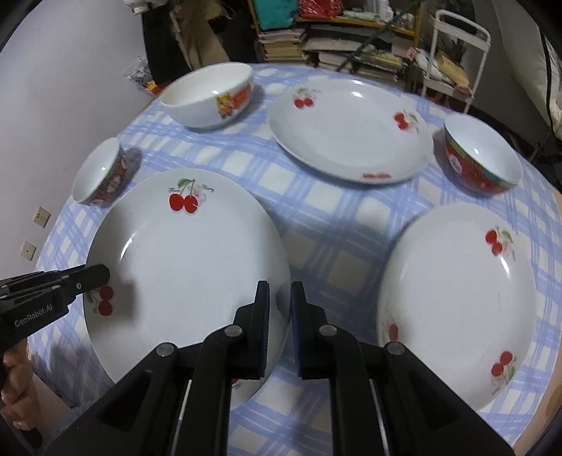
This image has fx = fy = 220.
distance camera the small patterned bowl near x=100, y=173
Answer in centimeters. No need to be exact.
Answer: 27
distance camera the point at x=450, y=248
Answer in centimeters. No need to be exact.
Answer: 16
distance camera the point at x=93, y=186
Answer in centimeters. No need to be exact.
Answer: 26
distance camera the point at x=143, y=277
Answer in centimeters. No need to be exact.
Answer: 17
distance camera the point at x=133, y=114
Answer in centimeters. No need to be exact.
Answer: 90
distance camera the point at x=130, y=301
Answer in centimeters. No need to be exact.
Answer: 16
